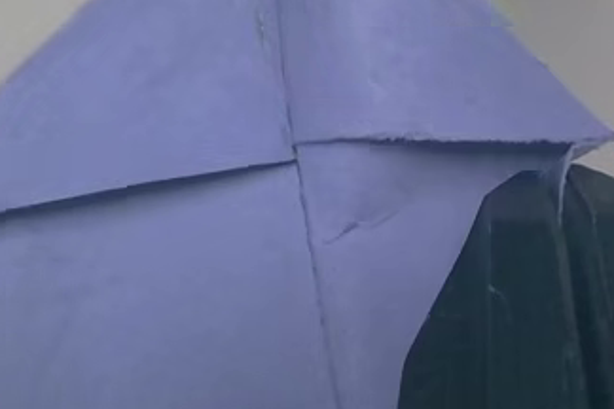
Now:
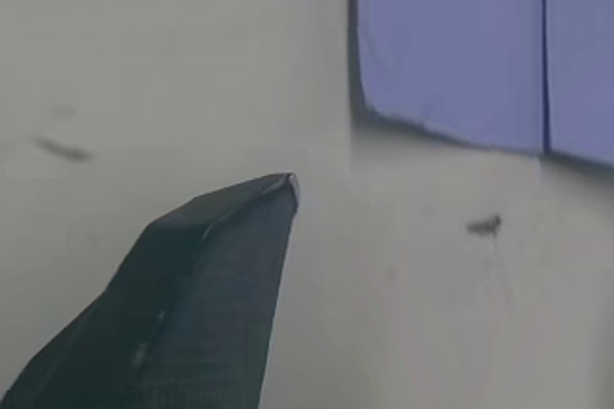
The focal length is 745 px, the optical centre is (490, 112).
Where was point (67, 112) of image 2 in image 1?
out of view
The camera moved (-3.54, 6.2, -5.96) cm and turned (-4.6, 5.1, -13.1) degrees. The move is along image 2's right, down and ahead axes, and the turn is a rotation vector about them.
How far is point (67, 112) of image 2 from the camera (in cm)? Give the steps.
In image 1: out of view, so can't triangulate
Estimated depth ≈ 9.4 cm
